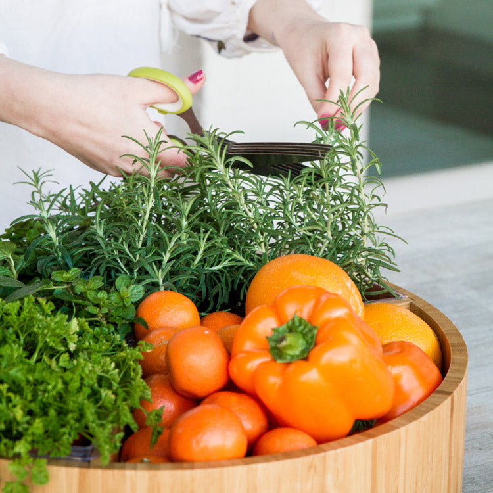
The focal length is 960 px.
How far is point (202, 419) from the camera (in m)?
0.599
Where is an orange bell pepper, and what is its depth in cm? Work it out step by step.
Pixel: (312, 363)
Endpoints: (245, 317), (384, 413)
Size in the image = √((384 − 245)² + (413 − 317)²) = 169 px
True size ≈ 10.8 cm
Depth = focal length × true size / size in the image = 960 × 10.8 / 169 = 61.3 cm
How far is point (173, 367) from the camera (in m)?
0.638
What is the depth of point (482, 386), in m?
1.077
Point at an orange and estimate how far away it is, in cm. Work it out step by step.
Pixel: (300, 276)
Endpoints: (252, 280), (355, 285)
Size in the image = √((355 − 252)² + (285 − 280)²) = 103 px
True size ≈ 7.6 cm
Depth = focal length × true size / size in the image = 960 × 7.6 / 103 = 70.8 cm
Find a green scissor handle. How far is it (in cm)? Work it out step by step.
Pixel: (171, 85)
Endpoints: (139, 67), (188, 108)
Size in the image = √((188 − 139)² + (108 − 67)²) = 64 px
True size ≈ 5.9 cm
Depth = focal length × true size / size in the image = 960 × 5.9 / 64 = 88.5 cm
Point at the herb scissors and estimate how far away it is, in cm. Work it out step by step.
Pixel: (248, 150)
Endpoints: (130, 75), (302, 169)
Size in the image = √((302 − 130)² + (169 − 75)²) = 196 px
True size ≈ 16.4 cm
Depth = focal length × true size / size in the image = 960 × 16.4 / 196 = 80.3 cm
